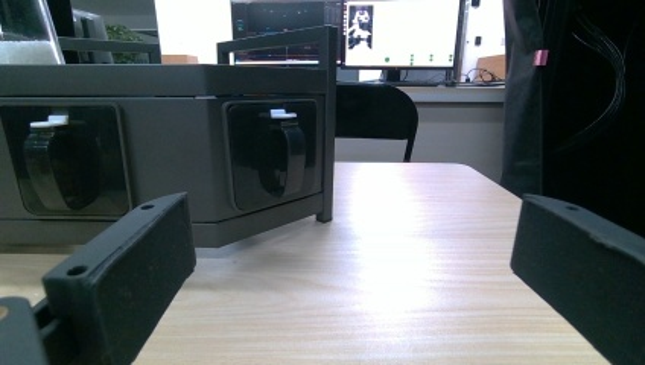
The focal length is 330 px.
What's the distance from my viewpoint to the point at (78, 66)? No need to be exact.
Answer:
0.20 meters
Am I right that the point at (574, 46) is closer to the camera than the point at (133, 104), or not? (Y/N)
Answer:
N
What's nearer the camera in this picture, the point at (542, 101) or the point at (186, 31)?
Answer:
the point at (542, 101)
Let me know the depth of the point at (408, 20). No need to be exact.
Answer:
1.71 meters
